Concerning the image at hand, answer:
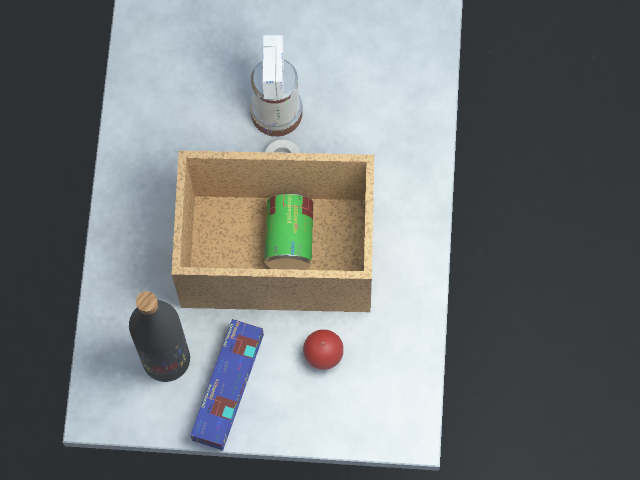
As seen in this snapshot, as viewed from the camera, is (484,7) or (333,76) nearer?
(333,76)

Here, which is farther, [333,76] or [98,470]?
[98,470]

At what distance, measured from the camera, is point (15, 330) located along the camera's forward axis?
147.19 inches

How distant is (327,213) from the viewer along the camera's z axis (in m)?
2.986

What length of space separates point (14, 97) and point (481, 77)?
3.230ft

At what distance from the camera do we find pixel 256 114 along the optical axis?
9.860ft

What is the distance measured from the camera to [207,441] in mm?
2834

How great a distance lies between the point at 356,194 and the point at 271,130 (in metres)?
0.176

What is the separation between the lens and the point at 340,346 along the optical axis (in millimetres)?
2867

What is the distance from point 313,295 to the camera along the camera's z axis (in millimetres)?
2858

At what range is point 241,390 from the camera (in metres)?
2.861

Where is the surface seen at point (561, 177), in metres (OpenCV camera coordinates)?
(0.498, -0.129, 3.830)

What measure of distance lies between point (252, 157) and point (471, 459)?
105.2 centimetres

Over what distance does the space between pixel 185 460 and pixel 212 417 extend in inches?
32.52

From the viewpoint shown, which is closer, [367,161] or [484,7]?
[367,161]

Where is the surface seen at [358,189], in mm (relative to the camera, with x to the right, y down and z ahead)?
(61, -80, 2948)

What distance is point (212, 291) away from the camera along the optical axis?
2853 mm
